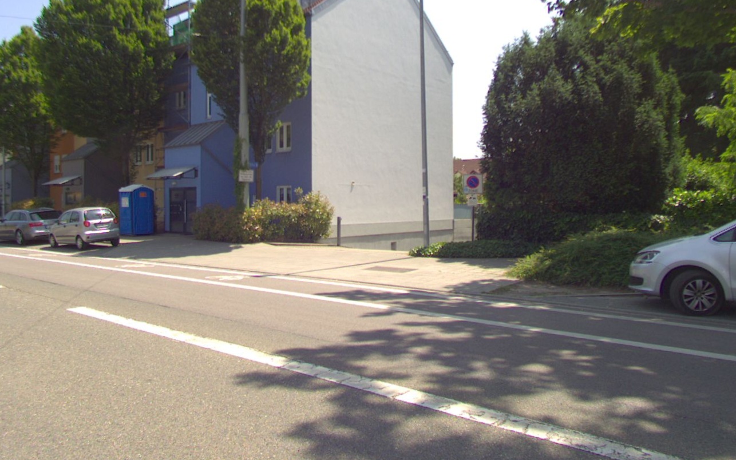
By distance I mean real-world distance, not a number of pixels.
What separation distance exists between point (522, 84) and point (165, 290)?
1078 centimetres

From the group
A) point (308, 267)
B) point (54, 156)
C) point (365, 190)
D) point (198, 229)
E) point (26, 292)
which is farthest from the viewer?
point (54, 156)

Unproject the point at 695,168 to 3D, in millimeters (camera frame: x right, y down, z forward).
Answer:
(10903, -2017, 19737)

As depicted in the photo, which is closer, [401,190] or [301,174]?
[301,174]

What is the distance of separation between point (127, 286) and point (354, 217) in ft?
53.1

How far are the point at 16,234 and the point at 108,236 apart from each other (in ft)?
18.8

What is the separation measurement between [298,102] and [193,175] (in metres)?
5.65

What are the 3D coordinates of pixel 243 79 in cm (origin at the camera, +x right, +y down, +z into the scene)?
(-463, -542, 2065)

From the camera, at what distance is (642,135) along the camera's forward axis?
14.4 meters

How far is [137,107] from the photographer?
2612cm

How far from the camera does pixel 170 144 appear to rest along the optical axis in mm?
30169

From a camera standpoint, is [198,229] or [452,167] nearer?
[198,229]

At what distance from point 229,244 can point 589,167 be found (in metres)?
12.6

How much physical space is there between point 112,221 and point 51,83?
12.1 meters

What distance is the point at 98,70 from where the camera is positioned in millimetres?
24781

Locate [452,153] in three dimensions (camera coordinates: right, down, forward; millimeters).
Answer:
(4826, -4277, 32796)

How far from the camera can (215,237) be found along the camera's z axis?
2140 centimetres

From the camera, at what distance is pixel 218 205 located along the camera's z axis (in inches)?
986

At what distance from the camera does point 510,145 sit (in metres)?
15.8

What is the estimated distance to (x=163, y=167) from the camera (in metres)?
25.9

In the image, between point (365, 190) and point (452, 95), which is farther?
point (452, 95)

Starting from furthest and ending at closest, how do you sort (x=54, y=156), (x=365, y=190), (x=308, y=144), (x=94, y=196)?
1. (x=54, y=156)
2. (x=94, y=196)
3. (x=365, y=190)
4. (x=308, y=144)

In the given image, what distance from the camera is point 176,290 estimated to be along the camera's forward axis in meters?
9.88
